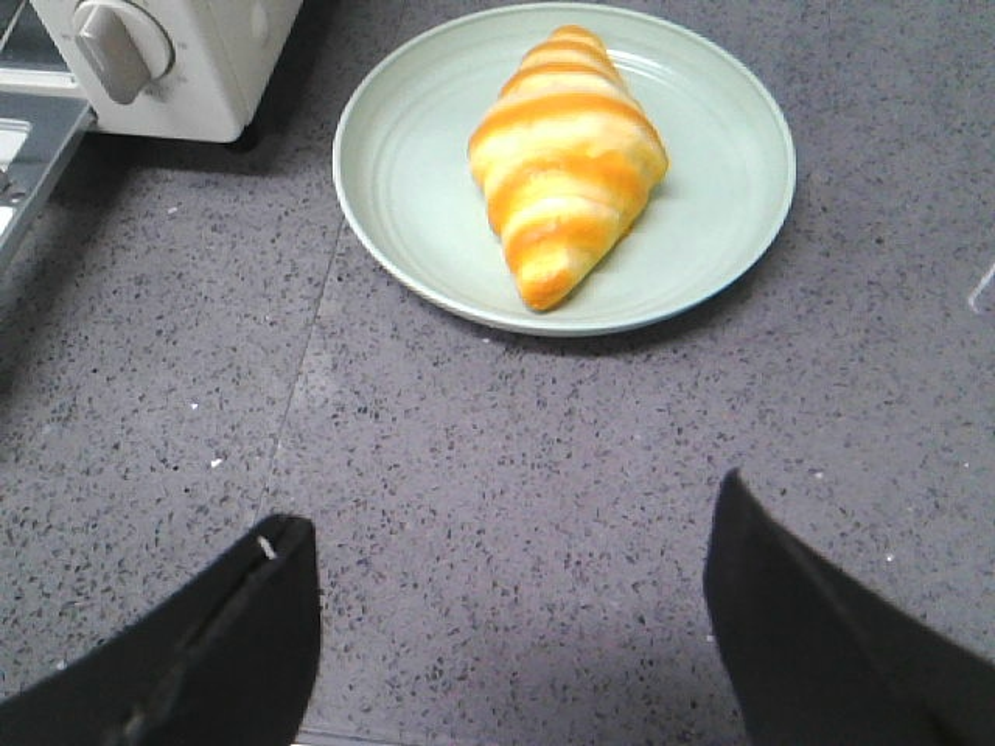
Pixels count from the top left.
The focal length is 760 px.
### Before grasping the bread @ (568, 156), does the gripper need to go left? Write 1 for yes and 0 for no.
0

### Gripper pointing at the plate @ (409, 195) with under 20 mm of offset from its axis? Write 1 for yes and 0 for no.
0

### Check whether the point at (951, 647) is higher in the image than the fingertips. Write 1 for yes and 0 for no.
0.

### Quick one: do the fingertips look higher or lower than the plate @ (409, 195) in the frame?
In the frame, the fingertips appear lower than the plate @ (409, 195).

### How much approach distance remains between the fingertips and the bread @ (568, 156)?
I'd say 21.2 cm.

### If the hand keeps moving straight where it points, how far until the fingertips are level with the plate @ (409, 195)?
25.3 cm along the approach axis.

